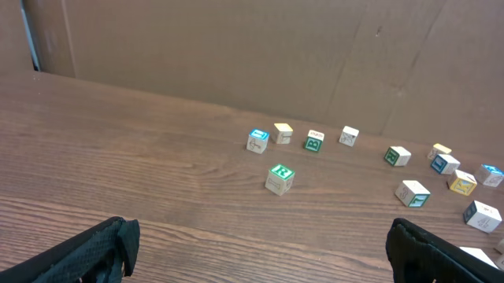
hey, in this photo is the blue-edged cube at 412,192 on the left or right side of the blue-lettered cube at 257,136?
A: right B: left
A: right
If we want the gripper farther from the pale cube at 482,216, do we nudge it right or left?
A: right B: left
B: left
Which direction on screen, down or up, brings the blue-edged cube at 412,192 to the blue-lettered cube at 257,136?
A: up B: down
A: up
Is the pale cube at 482,216 located up or down from the blue-lettered cube at 257,136, as seen in the picture?
A: down B: up
A: down
